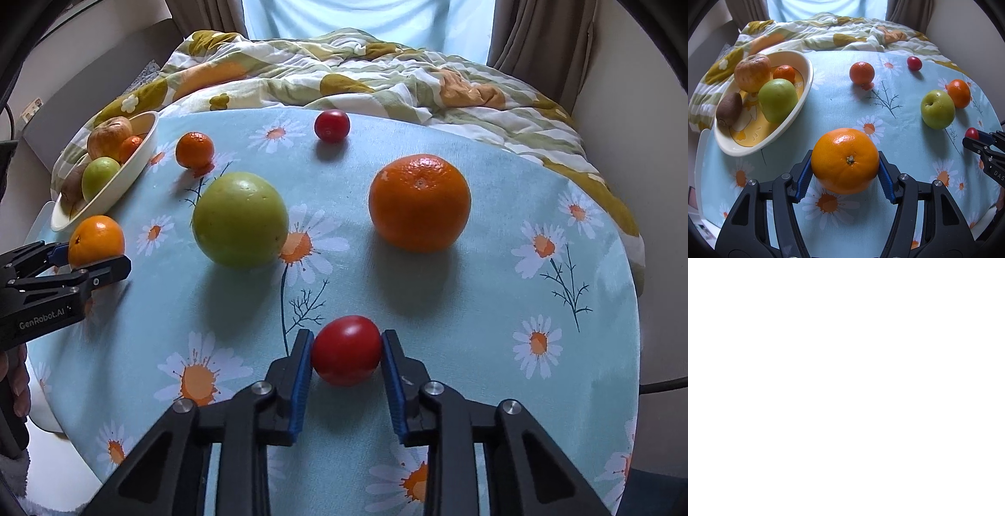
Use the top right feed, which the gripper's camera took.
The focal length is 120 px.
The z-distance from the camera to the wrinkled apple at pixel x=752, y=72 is 5.1in.
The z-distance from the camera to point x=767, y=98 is 4.4in.
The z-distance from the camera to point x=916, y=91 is 7.2in.
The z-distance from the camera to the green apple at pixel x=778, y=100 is 4.5in.
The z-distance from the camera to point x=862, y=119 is 6.2in.
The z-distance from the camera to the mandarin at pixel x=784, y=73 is 6.1in.
